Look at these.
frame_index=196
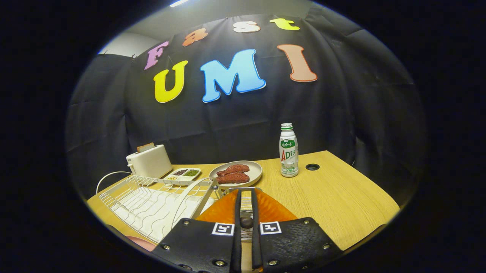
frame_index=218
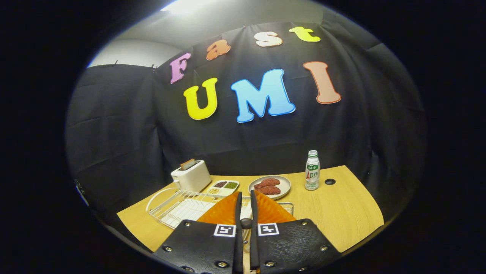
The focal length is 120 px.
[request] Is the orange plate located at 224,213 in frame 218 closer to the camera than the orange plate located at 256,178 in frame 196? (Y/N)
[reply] Y
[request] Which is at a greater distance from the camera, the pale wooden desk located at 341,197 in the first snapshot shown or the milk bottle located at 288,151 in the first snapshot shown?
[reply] the milk bottle
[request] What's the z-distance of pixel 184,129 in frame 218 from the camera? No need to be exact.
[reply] 84 centimeters
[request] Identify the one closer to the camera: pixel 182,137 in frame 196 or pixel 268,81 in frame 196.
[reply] pixel 268,81 in frame 196
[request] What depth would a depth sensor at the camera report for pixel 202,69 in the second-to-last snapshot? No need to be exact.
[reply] 55 centimeters
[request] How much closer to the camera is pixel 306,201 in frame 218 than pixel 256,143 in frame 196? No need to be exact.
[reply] 22 centimeters
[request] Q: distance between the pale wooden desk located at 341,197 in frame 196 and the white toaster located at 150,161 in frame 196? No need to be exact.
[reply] 68 centimeters
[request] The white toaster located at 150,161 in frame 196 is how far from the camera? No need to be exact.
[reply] 41 centimeters
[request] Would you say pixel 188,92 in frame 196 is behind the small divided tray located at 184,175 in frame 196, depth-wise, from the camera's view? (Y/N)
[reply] Y
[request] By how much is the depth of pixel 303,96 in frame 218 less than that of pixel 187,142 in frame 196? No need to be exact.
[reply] 8 centimeters
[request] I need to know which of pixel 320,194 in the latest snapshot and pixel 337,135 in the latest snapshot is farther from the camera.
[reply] pixel 337,135 in the latest snapshot
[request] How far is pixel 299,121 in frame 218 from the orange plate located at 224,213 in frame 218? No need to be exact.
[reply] 61 centimeters
